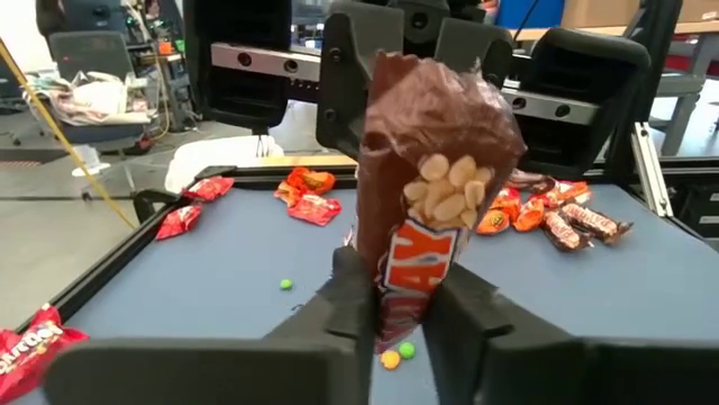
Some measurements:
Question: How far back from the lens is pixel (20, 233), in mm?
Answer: 2370 mm

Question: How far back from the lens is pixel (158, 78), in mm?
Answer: 3854 mm

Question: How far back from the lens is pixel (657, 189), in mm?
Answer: 523 mm

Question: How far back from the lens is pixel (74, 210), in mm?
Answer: 2647 mm

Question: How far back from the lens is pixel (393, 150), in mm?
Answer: 67 mm

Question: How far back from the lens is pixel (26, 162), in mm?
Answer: 3632 mm

